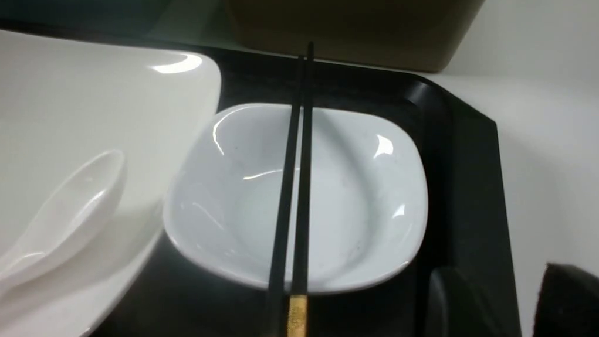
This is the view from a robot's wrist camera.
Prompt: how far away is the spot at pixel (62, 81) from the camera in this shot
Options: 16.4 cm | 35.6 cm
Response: 35.6 cm

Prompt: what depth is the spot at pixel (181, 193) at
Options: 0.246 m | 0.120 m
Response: 0.246 m

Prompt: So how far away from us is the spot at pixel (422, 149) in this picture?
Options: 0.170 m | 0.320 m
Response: 0.320 m

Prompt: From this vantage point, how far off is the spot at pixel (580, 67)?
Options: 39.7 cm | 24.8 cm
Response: 39.7 cm

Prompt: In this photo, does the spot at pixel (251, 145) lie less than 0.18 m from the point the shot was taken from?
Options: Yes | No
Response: No

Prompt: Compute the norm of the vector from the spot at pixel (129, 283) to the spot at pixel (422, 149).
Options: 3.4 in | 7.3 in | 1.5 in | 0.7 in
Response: 7.3 in

